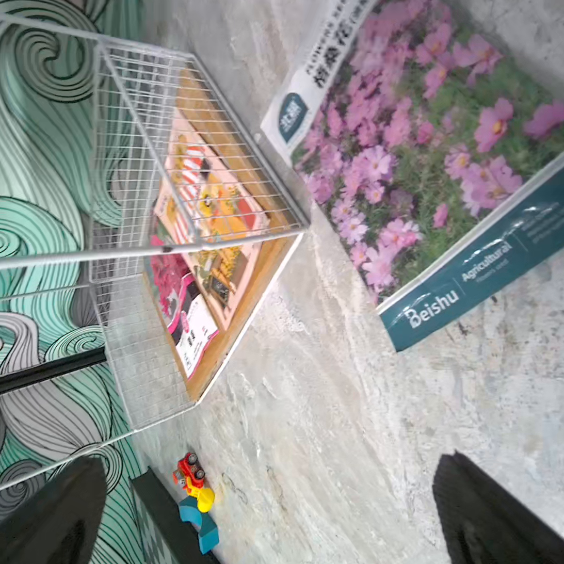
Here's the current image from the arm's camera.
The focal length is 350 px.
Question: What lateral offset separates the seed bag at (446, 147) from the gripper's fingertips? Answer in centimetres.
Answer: Right: 7.9 centimetres.

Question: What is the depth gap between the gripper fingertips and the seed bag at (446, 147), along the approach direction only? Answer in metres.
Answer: 0.098 metres.

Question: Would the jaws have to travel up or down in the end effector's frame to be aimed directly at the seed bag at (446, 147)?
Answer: Up.

